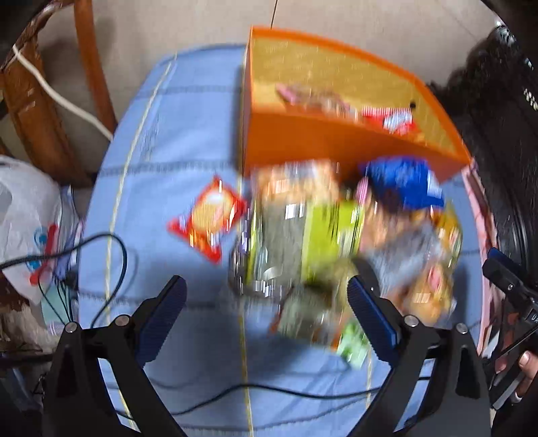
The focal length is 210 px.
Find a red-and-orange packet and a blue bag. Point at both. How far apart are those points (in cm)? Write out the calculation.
Red-and-orange packet: pixel (210, 219), depth: about 19.9 cm
Blue bag: pixel (399, 183), depth: about 15.1 cm
Difference across the image: about 17.5 cm
Depth difference = 19.9 - 15.1 = 4.8 cm
Straight-line distance = sqrt(difference across the image^2 + depth difference^2) = sqrt(17.5^2 + 4.8^2) = 18.1 cm
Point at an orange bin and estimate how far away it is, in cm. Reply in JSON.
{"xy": [302, 141], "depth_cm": 18.1}
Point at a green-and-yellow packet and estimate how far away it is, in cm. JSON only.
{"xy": [326, 235], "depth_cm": 16.8}
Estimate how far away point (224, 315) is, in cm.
19.3
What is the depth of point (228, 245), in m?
0.217
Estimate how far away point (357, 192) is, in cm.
18.4
